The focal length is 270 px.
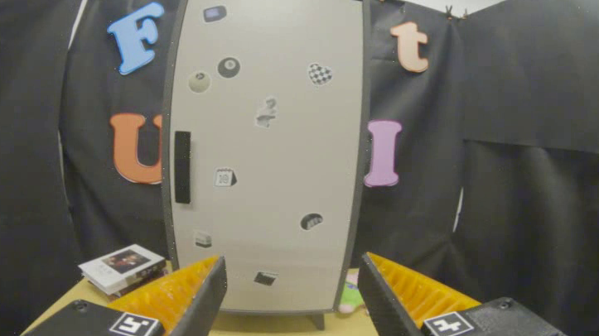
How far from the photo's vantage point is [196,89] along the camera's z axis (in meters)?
0.420

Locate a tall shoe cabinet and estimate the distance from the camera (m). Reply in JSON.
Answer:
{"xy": [267, 153], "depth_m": 0.455}

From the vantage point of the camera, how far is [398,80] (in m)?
1.061

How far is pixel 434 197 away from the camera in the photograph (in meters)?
1.120

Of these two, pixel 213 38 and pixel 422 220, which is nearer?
pixel 213 38

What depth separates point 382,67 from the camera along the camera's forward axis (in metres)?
1.024

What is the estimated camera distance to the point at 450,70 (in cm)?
103.5

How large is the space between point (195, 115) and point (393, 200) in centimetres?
95.5

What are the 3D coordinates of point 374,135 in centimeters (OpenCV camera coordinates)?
(31.4, -15.3, 107.1)

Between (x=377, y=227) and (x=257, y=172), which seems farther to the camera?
(x=377, y=227)

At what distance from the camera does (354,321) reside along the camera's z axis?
0.632 metres

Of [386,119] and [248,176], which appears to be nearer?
[248,176]

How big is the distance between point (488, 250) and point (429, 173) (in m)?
0.499

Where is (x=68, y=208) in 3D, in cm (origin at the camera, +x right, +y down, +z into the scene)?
(-103.7, 23.5, 84.7)

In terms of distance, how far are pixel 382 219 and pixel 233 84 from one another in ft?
3.133

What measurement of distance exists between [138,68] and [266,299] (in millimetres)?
1039

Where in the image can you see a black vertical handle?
(181,168)

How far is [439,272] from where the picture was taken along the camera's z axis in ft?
3.649

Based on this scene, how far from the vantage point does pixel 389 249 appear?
114.9 cm
